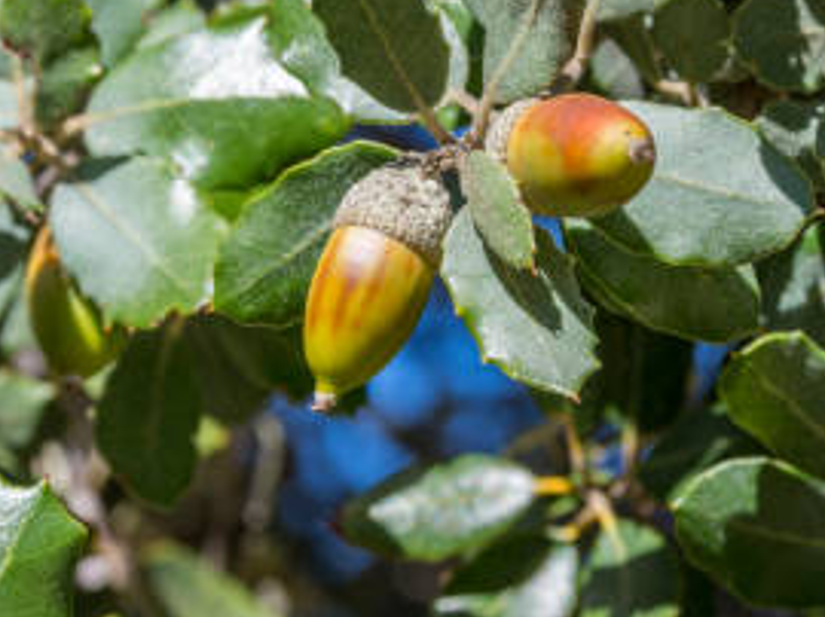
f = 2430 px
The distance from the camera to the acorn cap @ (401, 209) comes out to 28.9cm.
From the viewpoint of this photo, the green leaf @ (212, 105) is 32.4cm away.
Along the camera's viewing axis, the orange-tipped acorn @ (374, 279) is 28.5cm out.
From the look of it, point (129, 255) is 32.1cm from the camera.
